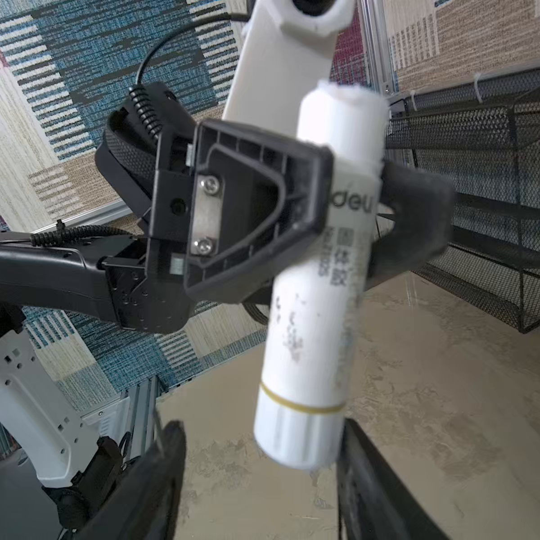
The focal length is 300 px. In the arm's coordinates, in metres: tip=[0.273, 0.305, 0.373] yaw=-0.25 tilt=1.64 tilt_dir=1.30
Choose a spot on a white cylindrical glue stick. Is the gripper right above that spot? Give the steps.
White cylindrical glue stick: at (318, 289)
Going straight down, the gripper lands: below the picture
Error right in the picture ≈ 0.029 m
Error up in the picture ≈ -0.003 m
Picture right, in the arm's axes = (cos(yaw), sin(yaw)) = (cos(-0.25), sin(-0.25)) = (0.969, -0.247)
Picture up, in the arm's axes = (-sin(yaw), cos(yaw)) = (0.247, 0.969)
Move = error right · picture right + error up · picture up = 0.029 · (0.969, -0.247) + (-0.003) · (0.247, 0.969) = (0.027, -0.010) m
Target = tip + move = (0.273, 0.305) + (0.027, -0.010) = (0.300, 0.295) m
Distance to move = √(0.027² + (-0.010)²) = 0.029 m
Lined up (within 0.02 m)? 0.029 ≥ 0.02, so no
